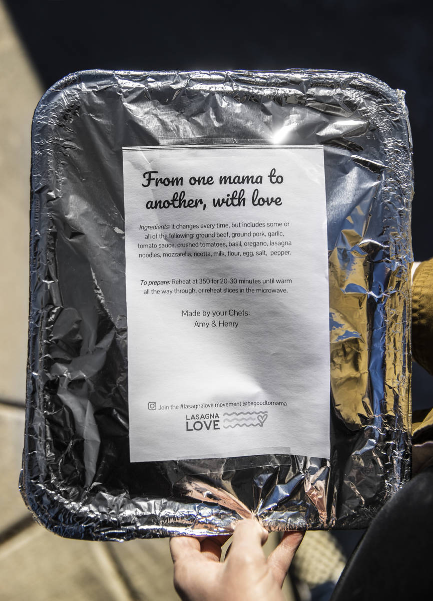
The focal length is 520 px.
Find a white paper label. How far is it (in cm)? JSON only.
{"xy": [226, 302], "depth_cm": 35.8}
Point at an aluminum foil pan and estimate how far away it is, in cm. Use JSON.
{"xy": [96, 304], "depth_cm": 35.7}
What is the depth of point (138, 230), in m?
0.356
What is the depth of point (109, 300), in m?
0.357
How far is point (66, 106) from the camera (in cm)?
36.2
